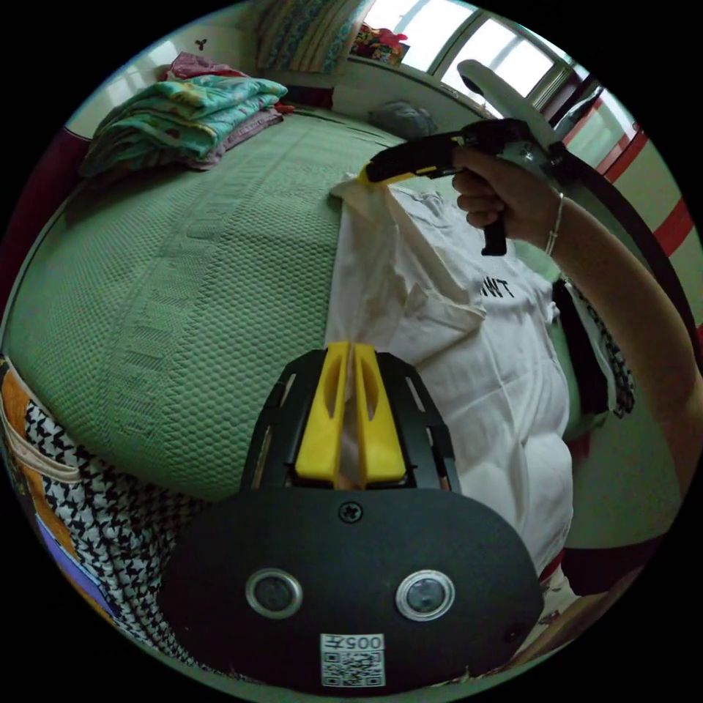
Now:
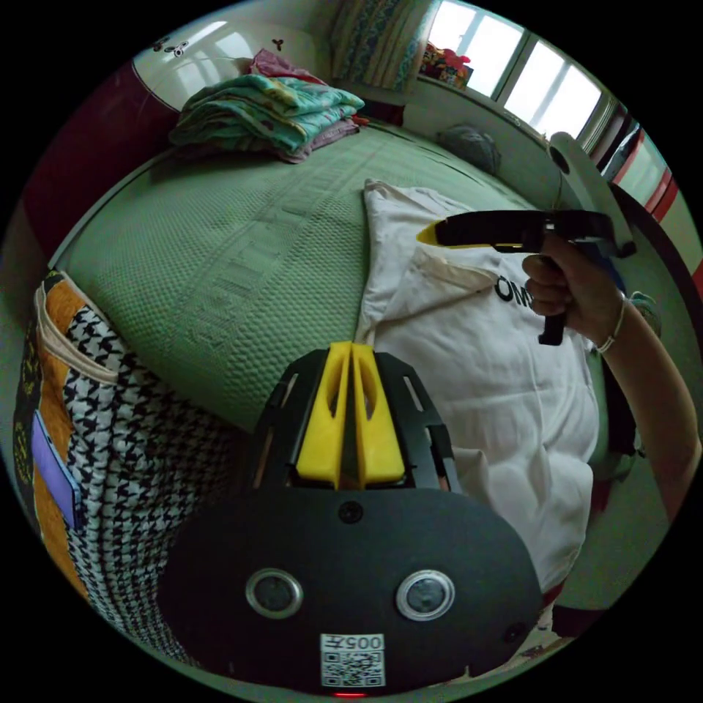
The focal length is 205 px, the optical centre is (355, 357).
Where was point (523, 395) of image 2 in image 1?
[489, 396]
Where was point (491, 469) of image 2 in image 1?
[463, 478]
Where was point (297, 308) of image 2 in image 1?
[218, 370]
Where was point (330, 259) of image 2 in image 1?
[246, 292]
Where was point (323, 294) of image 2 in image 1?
[244, 342]
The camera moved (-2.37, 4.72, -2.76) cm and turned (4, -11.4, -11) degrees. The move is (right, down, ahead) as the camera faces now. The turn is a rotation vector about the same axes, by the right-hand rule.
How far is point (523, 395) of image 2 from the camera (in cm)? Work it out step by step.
Match in image 1: (489, 396)
Lens distortion: too large to triangulate
Estimated depth ≈ 20.6 cm
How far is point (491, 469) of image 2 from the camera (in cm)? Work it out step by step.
Match in image 1: (463, 478)
Lens distortion: too large to triangulate
Estimated depth ≈ 17.6 cm
